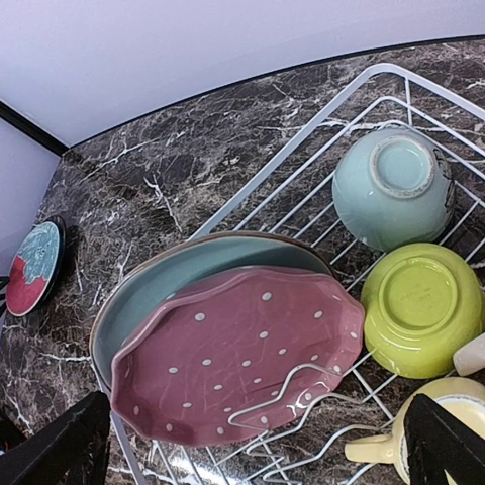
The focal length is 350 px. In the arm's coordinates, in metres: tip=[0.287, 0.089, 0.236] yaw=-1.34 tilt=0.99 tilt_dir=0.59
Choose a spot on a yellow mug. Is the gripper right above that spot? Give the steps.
Yellow mug: at (463, 396)
Spot straight below the gripper: (380, 400)
Gap right in the picture ≈ 0.065 m
Gap up in the picture ≈ -0.002 m
Picture right, in the arm's axes = (cos(yaw), sin(yaw)) = (cos(-1.34), sin(-1.34)) = (0.229, -0.973)
Picture up, in the arm's axes = (-sin(yaw), cos(yaw)) = (0.973, 0.229)
Move = gap right × picture right + gap up × picture up = 0.065 × (0.229, -0.973) + (-0.002) × (0.973, 0.229) = (0.013, -0.064) m
New position = tip + move = (0.287, 0.089) + (0.013, -0.064) = (0.300, 0.025) m
Distance to move = √(0.013² + (-0.064)²) = 0.065 m
Lined up (within 0.02 m)? 0.065 ≥ 0.02, so no
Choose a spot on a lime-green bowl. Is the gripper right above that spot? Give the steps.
Lime-green bowl: at (422, 295)
Spot straight below the gripper: (380, 400)
Gap right in the picture ≈ 0.050 m
Gap up in the picture ≈ 0.072 m
Picture right, in the arm's axes = (cos(yaw), sin(yaw)) = (cos(-1.34), sin(-1.34)) = (0.229, -0.973)
Picture up, in the arm's axes = (-sin(yaw), cos(yaw)) = (0.973, 0.229)
Move = gap right × picture right + gap up × picture up = 0.050 × (0.229, -0.973) + 0.072 × (0.973, 0.229) = (0.082, -0.032) m
New position = tip + move = (0.287, 0.089) + (0.082, -0.032) = (0.369, 0.057) m
Distance to move = √(0.082² + (-0.032)²) = 0.088 m
Lined up (within 0.02 m)? 0.088 ≥ 0.02, so no
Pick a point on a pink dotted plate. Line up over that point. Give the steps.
Pink dotted plate: at (213, 354)
Spot straight below the gripper: (380, 400)
Gap right in the picture ≈ -0.081 m
Gap up in the picture ≈ 0.035 m
Picture right, in the arm's axes = (cos(yaw), sin(yaw)) = (cos(-1.34), sin(-1.34)) = (0.229, -0.973)
Picture up, in the arm's axes = (-sin(yaw), cos(yaw)) = (0.973, 0.229)
Move = gap right × picture right + gap up × picture up = -0.081 × (0.229, -0.973) + 0.035 × (0.973, 0.229) = (0.016, 0.087) m
New position = tip + move = (0.287, 0.089) + (0.016, 0.087) = (0.303, 0.176) m
Distance to move = √(0.016² + 0.087²) = 0.088 m
Lined up to begin with (within 0.02 m)? 0.088 ≥ 0.02, so no
